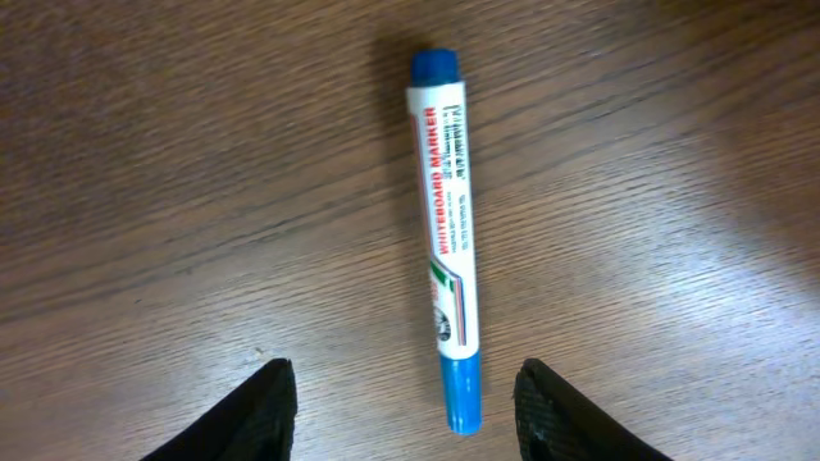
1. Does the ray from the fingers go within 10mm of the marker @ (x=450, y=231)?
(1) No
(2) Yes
1
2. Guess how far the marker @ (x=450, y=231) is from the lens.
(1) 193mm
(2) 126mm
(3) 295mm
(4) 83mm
2
